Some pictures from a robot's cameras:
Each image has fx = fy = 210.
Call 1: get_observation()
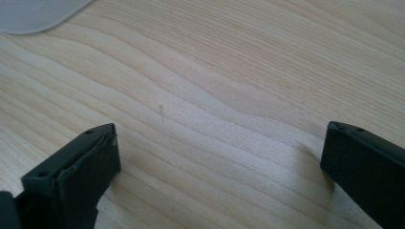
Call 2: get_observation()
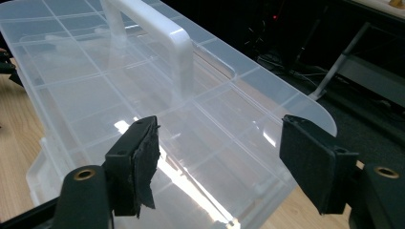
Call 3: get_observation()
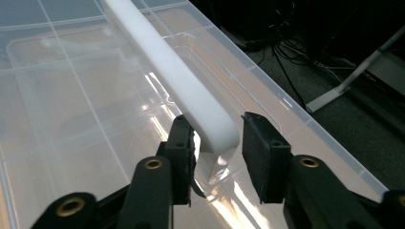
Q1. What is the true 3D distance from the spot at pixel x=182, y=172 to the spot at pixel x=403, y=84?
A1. 163.8cm

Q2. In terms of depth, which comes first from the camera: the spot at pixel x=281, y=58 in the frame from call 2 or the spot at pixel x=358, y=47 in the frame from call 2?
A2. the spot at pixel x=358, y=47 in the frame from call 2

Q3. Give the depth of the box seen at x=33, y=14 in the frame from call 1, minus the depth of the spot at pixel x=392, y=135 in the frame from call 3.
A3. -121.1cm

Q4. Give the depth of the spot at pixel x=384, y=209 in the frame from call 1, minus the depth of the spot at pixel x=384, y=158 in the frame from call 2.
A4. -120.6cm

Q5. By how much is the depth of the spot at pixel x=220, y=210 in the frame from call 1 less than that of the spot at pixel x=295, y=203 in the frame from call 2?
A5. 21.5cm

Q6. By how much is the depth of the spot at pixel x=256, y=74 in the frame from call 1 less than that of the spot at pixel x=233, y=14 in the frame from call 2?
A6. 136.2cm

